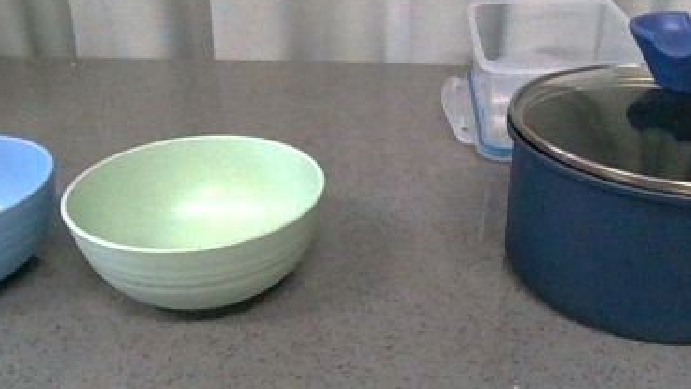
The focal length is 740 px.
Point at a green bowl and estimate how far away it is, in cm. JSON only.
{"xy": [190, 222], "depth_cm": 44.9}
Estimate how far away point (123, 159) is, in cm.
42.6
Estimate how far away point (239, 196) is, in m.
0.46
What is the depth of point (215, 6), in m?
0.74
